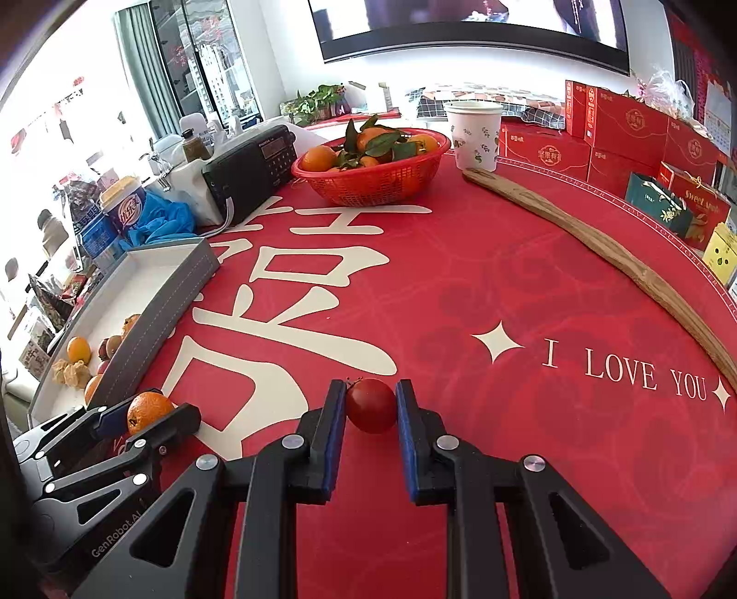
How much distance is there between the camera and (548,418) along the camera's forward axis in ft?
0.36

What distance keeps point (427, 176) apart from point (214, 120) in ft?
0.99

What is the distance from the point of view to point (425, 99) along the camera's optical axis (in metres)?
1.08

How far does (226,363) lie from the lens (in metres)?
0.17

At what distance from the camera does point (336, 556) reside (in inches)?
3.44

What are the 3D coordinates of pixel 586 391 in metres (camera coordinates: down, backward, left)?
(0.039, -0.111, -0.110)

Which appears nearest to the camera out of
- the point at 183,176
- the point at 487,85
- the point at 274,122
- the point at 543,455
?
the point at 543,455

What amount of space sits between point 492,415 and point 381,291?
104 mm

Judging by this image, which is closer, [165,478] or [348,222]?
[165,478]

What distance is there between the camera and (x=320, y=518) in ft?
0.33

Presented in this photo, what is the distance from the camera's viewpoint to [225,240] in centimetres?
29.1

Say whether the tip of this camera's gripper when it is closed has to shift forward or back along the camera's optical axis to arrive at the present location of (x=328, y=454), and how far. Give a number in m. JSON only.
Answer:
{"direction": "back", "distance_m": 0.057}

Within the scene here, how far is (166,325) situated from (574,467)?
29.5 centimetres

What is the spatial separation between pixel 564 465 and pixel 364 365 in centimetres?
11.5

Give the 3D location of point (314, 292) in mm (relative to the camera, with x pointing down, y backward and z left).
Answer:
(-16, -197, 40)

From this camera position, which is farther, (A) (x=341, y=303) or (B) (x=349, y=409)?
(A) (x=341, y=303)

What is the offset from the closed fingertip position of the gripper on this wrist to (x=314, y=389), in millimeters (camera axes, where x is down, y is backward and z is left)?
(3, -17, 31)

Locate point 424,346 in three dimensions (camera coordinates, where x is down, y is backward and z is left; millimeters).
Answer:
(17, -151, -28)

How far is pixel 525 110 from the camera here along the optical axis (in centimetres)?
94.2

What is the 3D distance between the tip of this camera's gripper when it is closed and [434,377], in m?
0.03

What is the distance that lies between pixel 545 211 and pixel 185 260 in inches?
12.74

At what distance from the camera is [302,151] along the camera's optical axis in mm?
390

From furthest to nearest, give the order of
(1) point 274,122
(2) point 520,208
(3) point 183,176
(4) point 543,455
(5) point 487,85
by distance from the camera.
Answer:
(5) point 487,85 → (1) point 274,122 → (3) point 183,176 → (2) point 520,208 → (4) point 543,455

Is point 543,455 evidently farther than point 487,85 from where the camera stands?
No

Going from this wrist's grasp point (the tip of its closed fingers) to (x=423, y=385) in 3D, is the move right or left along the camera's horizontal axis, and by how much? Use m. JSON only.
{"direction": "right", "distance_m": 0.025}

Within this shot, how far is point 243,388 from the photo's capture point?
15.4 centimetres

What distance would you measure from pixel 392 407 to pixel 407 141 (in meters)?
0.24
